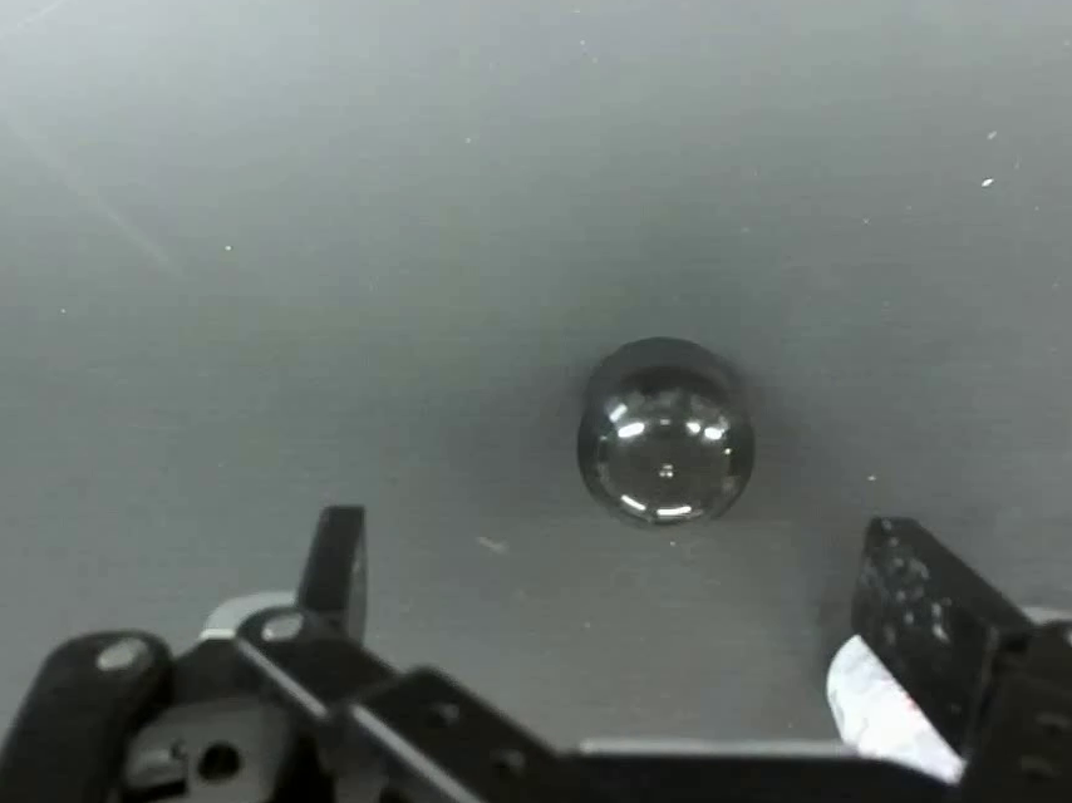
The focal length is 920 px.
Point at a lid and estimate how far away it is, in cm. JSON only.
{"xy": [665, 451], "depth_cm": 26.5}
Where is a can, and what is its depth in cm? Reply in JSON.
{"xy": [879, 713], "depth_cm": 29.1}
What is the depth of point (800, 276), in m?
0.288
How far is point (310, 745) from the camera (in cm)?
10.4
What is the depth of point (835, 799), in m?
0.089
